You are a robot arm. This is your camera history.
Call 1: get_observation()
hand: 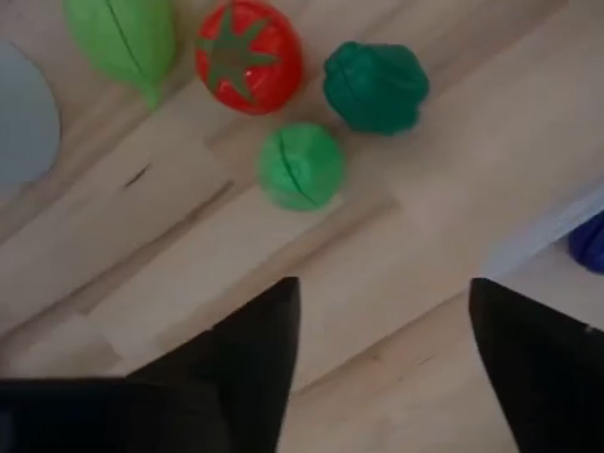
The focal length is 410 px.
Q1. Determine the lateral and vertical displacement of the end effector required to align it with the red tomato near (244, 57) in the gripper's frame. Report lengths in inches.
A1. left: 2.4 inches, up: 2.6 inches

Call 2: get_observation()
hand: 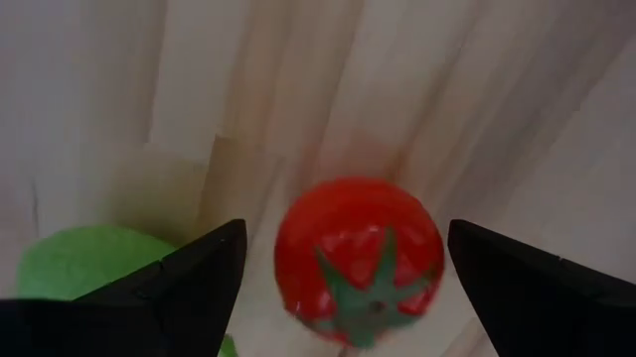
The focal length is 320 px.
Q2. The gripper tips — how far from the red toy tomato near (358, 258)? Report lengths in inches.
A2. about 0.9 inches

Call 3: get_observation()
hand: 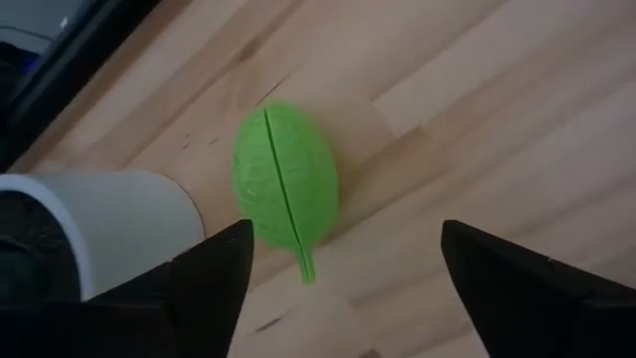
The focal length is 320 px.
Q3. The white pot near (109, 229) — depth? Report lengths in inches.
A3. about 5.6 inches

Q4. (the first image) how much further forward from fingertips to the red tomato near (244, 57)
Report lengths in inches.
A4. about 4.3 inches

